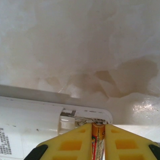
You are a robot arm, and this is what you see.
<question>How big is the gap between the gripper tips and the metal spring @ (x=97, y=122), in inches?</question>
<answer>approx 0.3 inches</answer>
